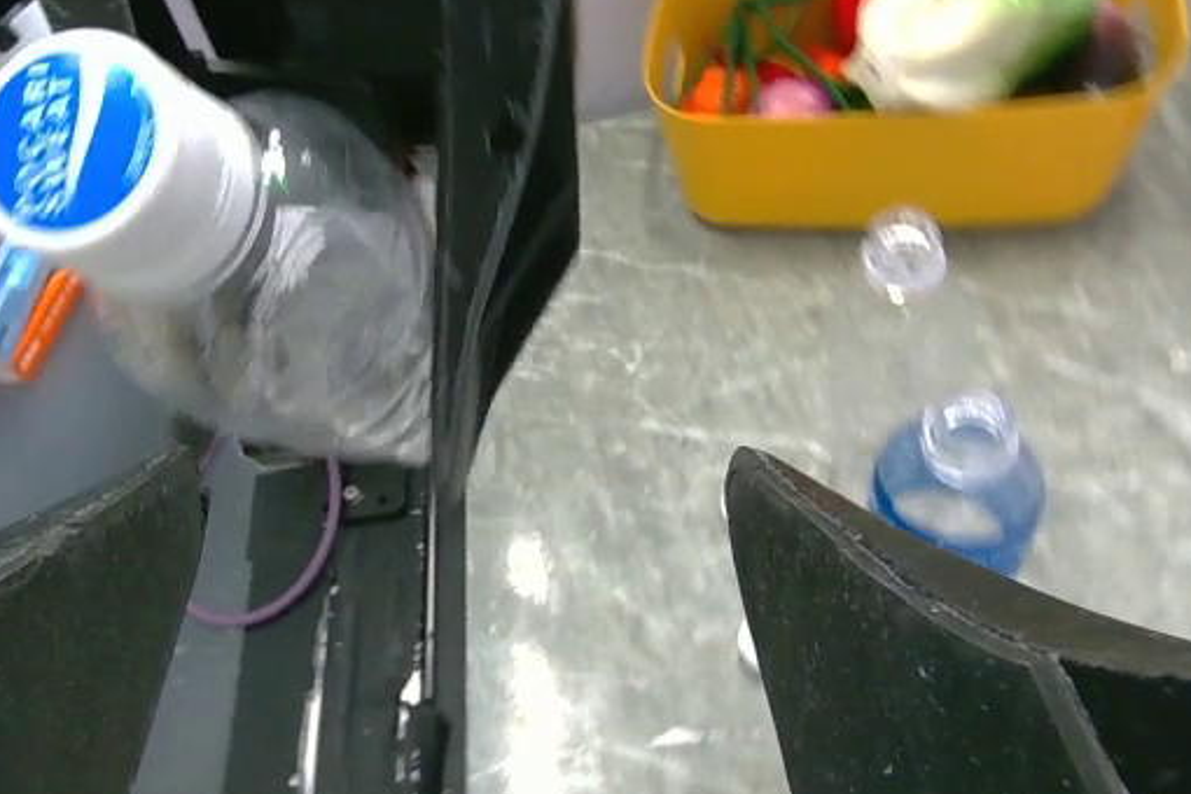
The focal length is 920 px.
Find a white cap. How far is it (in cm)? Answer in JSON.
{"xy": [106, 164], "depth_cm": 11.7}
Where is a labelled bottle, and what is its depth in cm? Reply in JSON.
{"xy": [173, 199], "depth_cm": 12.3}
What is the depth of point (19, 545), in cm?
9.9
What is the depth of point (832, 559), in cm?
10.2
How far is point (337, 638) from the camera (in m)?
0.564
